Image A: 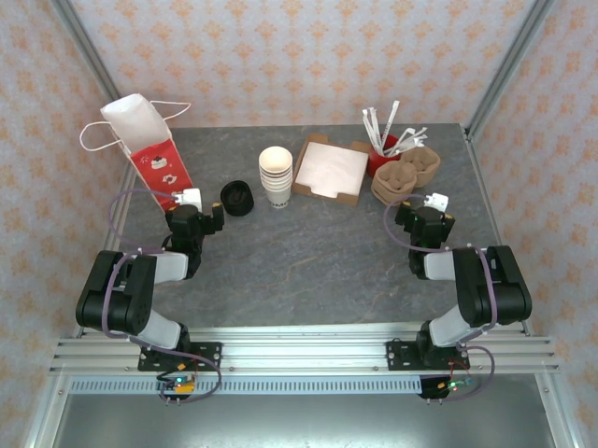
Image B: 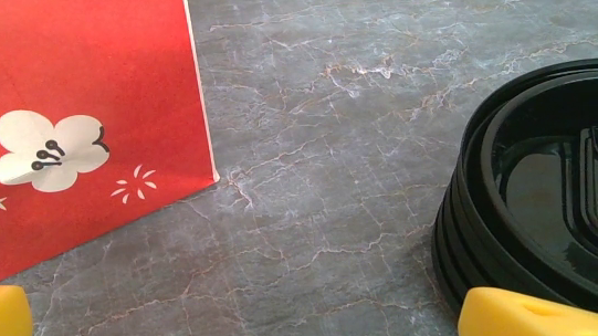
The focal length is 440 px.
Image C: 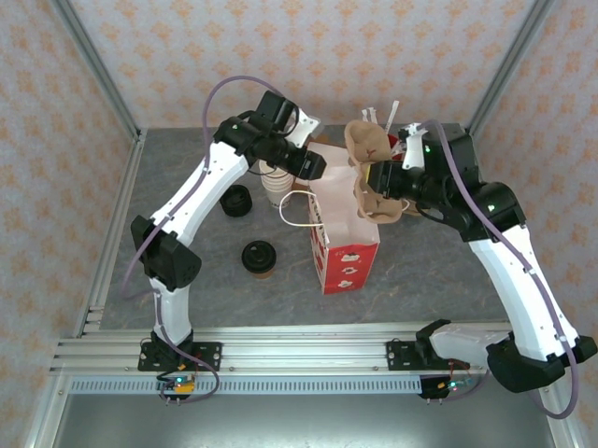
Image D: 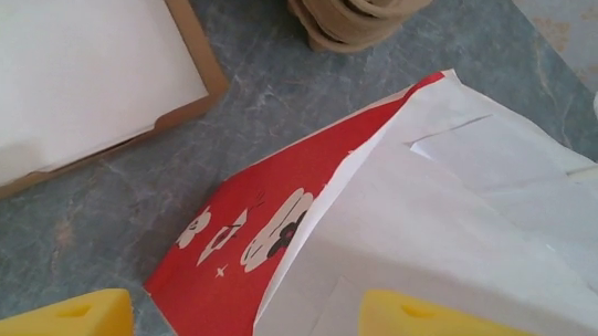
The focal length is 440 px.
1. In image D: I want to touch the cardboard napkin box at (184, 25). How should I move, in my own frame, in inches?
left by 2.0 inches, up by 0.2 inches, forward by 11.6 inches
